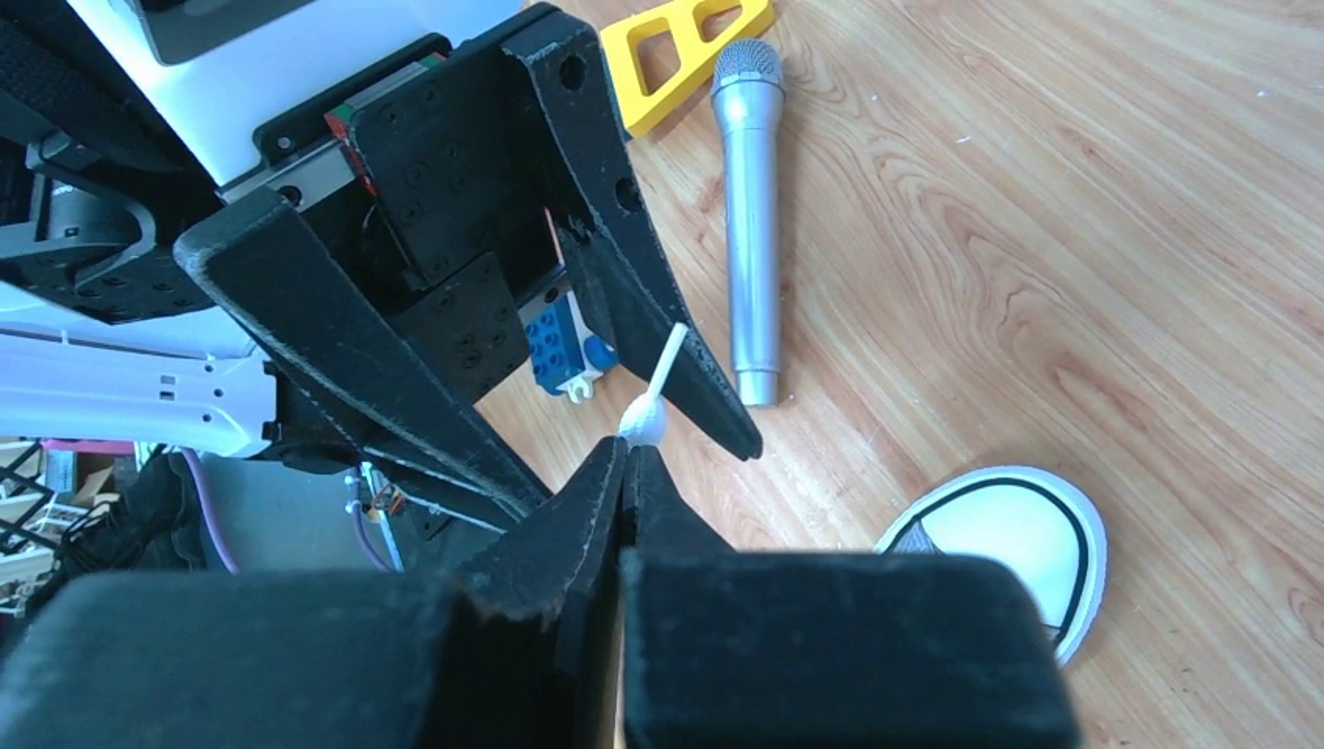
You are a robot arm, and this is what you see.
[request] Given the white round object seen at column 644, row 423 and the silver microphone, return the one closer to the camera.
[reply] The white round object, by the look of it.
